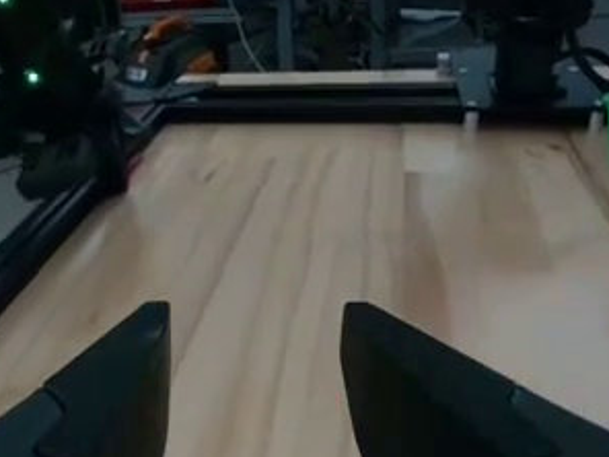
please estimate depth for pixel x=412, y=23
It's about 3.081 m away.
Depth comparison between pixel x=95, y=136 and pixel x=184, y=143: which is farther?
Pixel x=184, y=143, by depth.
what is distance between pixel x=128, y=5 and pixel x=163, y=182
Roughly 3.482 m.
Judge whether pixel x=128, y=5 lies more than 2.7 m away from the camera. Write 1 for yes and 0 for no.
1
What's the camera's distance to pixel x=163, y=182?
0.578 m.
So how far is pixel x=184, y=143 from pixel x=95, y=136?
0.159 m or so.
Could you estimate how far pixel x=204, y=348 is from the camera?
I'd estimate 0.376 m.
